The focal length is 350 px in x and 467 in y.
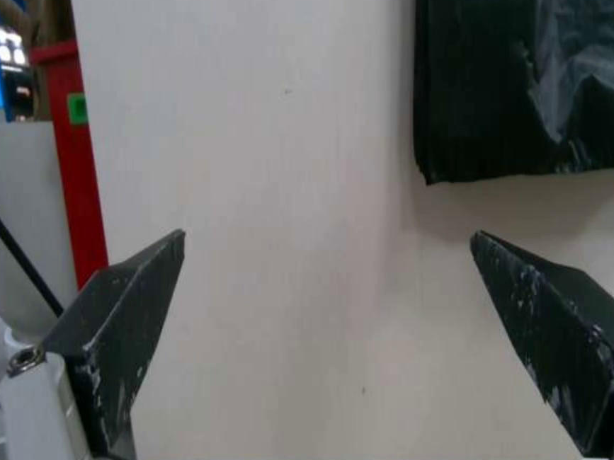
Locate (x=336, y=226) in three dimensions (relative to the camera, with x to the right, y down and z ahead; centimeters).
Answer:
(3.8, -0.4, 46.2)

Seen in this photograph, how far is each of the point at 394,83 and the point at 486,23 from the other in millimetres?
105

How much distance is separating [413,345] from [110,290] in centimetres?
45.8

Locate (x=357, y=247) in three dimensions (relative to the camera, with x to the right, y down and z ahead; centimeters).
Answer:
(6.8, 1.7, 46.6)

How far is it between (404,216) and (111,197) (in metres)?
0.405

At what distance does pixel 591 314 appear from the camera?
0.077m

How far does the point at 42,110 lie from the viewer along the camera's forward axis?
75.6 cm

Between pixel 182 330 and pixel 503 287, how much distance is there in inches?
18.94

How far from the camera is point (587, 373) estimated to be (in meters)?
0.074

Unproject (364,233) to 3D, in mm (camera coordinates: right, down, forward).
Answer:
(76, 4, 462)

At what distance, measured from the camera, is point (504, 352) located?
480 millimetres

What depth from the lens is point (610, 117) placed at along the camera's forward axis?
34.5 cm

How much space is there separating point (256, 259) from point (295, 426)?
204mm

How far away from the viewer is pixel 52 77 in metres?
0.586

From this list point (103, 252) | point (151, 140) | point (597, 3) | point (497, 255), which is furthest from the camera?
point (103, 252)

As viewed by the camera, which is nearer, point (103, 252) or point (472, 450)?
point (472, 450)

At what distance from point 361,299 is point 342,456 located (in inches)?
7.72

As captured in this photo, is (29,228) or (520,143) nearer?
(520,143)

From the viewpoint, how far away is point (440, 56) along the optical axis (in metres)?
0.369

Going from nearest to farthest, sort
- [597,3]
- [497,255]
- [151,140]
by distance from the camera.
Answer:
[497,255], [597,3], [151,140]

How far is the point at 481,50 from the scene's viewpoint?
0.357 metres

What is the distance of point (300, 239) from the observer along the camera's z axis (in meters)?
0.469

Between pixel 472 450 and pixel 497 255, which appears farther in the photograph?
pixel 472 450
